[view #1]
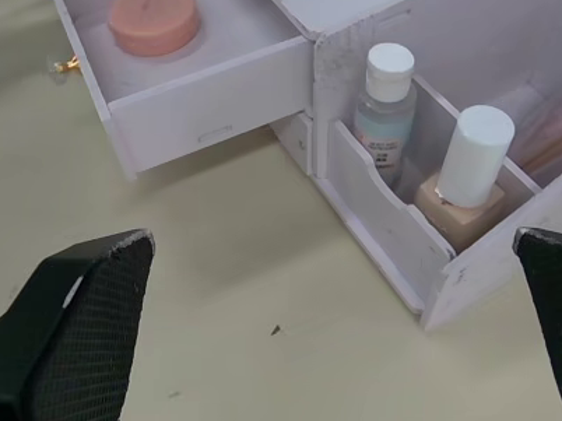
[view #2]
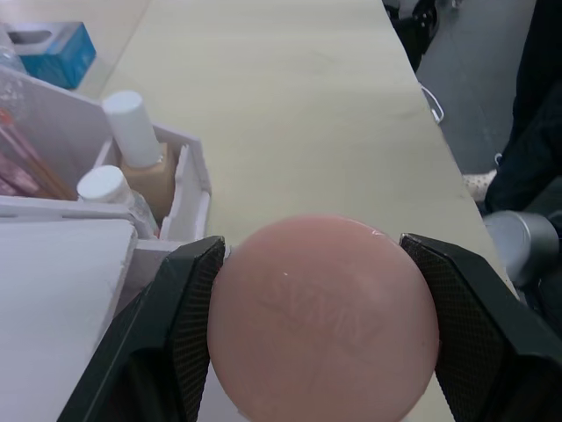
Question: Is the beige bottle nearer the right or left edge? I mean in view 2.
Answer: left

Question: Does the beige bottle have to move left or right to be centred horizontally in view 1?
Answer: left

